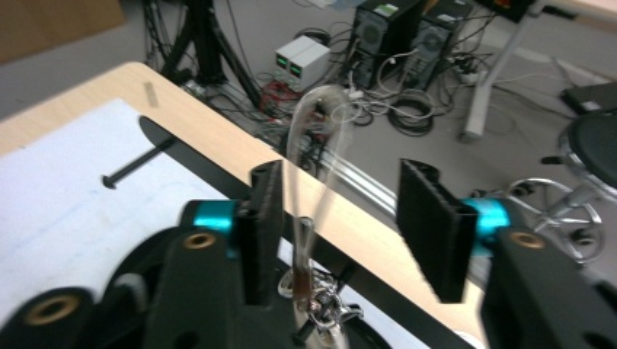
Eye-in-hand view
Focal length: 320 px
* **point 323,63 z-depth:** 1.52 m
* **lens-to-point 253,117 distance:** 1.39 m
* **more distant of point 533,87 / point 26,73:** Point 533,87
